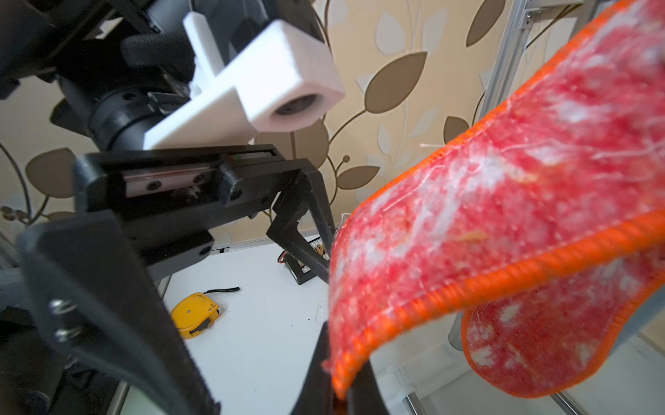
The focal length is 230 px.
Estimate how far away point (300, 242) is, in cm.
17.5
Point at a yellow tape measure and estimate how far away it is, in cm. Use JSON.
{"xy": [194, 314], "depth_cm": 35.3}
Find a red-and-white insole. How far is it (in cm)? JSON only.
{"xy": [486, 233], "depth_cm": 5.8}
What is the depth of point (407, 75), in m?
0.48
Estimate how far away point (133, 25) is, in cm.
14.0
